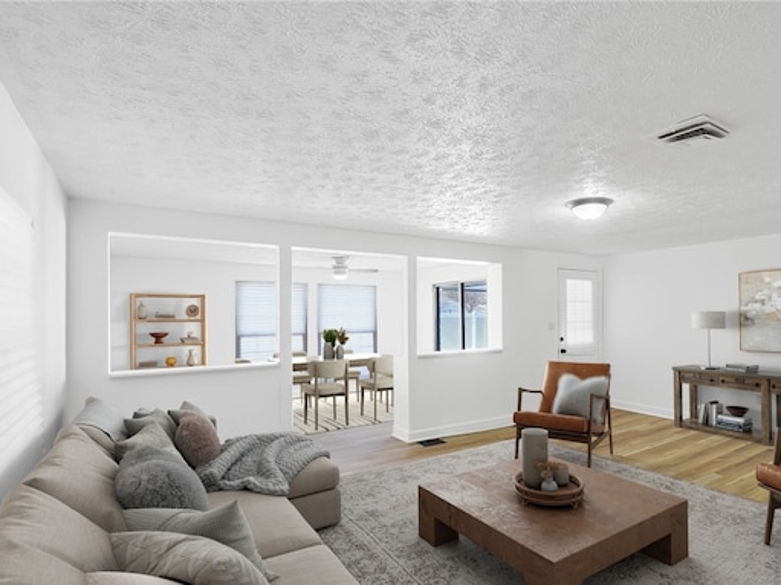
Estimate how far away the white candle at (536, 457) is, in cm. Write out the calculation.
Endpoints: (534, 427), (534, 487)
Actual span ≈ 35.3 cm
Span in pixels = 487 − 427 = 60 px
Focal length ≈ 450 px
Depth = focal length × actual span / span in pixels = 450 × 35.3 / 60 = 264.7 cm
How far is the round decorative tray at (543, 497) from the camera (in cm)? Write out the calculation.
Endpoints: (515, 489), (584, 492)
Actual span ≈ 38.5 cm
Span in pixels = √((584 − 515)² + (492 − 489)²) = 69 px
Depth = focal length × actual span / span in pixels = 450 × 38.5 / 69 = 251.1 cm
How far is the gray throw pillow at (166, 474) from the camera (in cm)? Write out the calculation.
Endpoints: (113, 486), (205, 489)
Actual span ≈ 35.4 cm
Span in pixels = √((205 − 113)² + (489 − 486)²) = 92 px
Depth = focal length × actual span / span in pixels = 450 × 35.4 / 92 = 173.2 cm
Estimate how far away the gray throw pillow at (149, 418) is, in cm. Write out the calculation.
Endpoints: (123, 422), (174, 422)
Actual span ≈ 30.9 cm
Span in pixels = 174 − 123 = 51 px
Depth = focal length × actual span / span in pixels = 450 × 30.9 / 51 = 272.6 cm
